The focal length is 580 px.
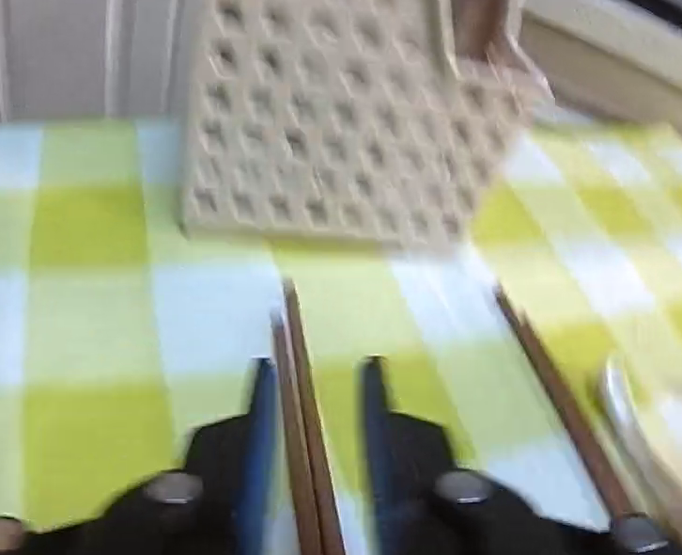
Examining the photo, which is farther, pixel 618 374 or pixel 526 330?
pixel 526 330

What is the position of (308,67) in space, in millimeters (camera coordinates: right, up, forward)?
(-12, 78, 206)

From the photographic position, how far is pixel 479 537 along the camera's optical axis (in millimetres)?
71

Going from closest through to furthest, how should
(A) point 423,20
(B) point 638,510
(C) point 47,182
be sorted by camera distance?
(A) point 423,20
(B) point 638,510
(C) point 47,182

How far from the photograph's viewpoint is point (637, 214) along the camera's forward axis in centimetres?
38.2

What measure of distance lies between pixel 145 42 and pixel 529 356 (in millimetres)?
600

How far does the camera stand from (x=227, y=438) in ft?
0.312

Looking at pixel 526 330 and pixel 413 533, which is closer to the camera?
pixel 413 533

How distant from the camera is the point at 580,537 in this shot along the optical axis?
0.074 meters

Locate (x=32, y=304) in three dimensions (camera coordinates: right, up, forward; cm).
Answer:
(-12.7, -1.3, 21.6)

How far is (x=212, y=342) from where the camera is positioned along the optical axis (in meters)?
0.228

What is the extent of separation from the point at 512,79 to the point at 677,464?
0.646ft

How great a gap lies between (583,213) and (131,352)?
296mm

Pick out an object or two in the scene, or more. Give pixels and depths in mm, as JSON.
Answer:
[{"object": "white perforated utensil holder", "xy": [342, 87], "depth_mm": 213}]

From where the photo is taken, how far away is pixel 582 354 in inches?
10.77

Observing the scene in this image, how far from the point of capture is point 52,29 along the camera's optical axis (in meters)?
0.663

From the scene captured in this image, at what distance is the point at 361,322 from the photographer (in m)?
0.254

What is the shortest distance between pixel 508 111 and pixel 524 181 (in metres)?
0.151
